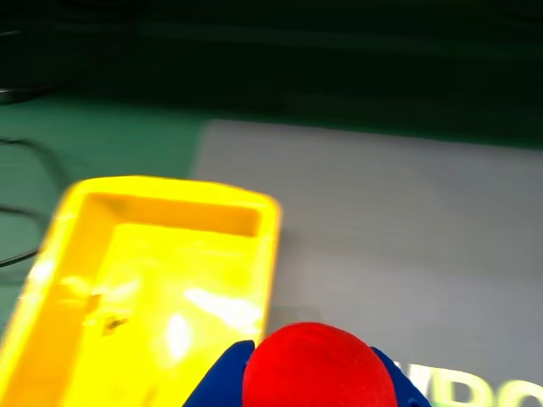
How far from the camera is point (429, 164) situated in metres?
0.238

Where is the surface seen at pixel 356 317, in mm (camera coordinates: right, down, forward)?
(58, 74, 199)

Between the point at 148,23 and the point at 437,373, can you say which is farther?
the point at 148,23

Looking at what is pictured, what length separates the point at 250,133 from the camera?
258mm

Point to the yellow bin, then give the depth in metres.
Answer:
[269, 246], 0.176 metres

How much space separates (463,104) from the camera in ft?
0.841

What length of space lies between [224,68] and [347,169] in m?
0.155

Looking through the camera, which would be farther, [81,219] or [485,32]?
[485,32]

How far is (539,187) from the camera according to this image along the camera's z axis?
0.226 meters

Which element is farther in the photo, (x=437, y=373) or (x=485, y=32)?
(x=485, y=32)

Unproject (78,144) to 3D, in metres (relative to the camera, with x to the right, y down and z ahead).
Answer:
(-0.170, -0.056, 0.263)

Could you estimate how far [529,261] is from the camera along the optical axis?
207mm

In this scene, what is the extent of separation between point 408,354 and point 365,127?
0.175 m

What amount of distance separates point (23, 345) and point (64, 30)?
318mm

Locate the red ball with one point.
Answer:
(317, 366)

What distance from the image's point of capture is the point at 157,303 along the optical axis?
0.673 feet

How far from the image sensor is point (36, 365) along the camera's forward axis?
0.164 metres

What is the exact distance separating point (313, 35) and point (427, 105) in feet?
0.421

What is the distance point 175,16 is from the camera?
309mm
